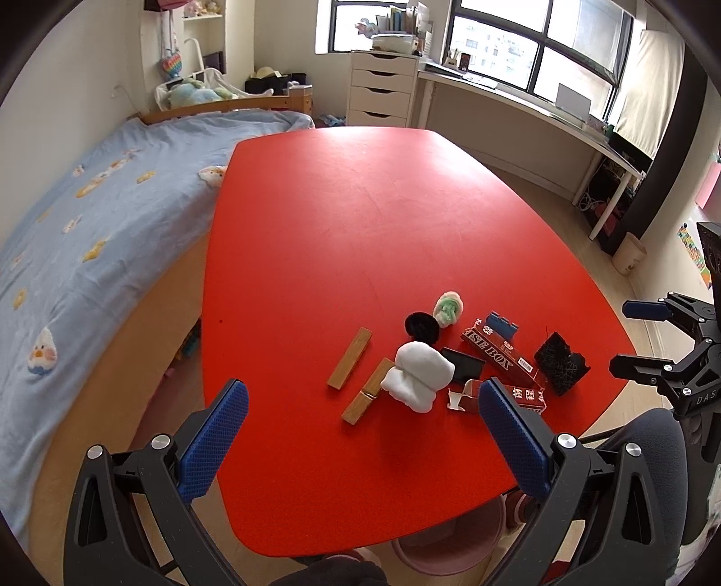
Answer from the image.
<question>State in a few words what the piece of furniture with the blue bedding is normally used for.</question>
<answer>Sleeping or resting on</answer>
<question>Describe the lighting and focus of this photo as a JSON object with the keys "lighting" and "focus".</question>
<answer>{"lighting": "bright daylight coming from the windows", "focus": "mostly sharp"}</answer>
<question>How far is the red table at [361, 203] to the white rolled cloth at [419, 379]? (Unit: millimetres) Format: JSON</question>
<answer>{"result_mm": 269}</answer>
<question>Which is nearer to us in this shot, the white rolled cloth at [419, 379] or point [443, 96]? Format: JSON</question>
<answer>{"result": "white rolled cloth at [419, 379]"}</answer>
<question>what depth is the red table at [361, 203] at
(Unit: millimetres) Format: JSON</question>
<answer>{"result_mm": 368}</answer>
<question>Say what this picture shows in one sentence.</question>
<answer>A robot gripper is held over a red table with small boxes, wooden pieces and a white bundle on it, in a bright bedroom with a bed, drawers and a desk by the windows.</answer>
